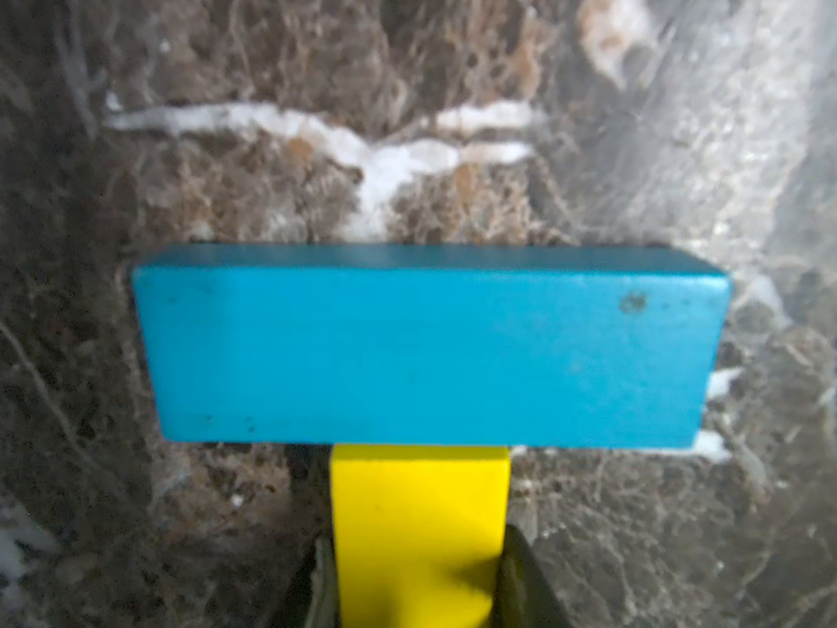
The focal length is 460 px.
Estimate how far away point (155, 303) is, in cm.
6.9
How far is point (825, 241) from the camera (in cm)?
8.0
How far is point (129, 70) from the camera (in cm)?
7.4
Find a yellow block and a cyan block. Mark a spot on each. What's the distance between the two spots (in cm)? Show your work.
Yellow block: pixel (416, 500), depth ≈ 7.8 cm
Cyan block: pixel (557, 346), depth ≈ 6.9 cm
Gap across the image ≈ 3.3 cm
Depth gap = 7.8 − 6.9 = 0.9 cm
Distance = √(gap across the image² + depth gap²) = √(3.3² + 0.9²) = 3.4 cm
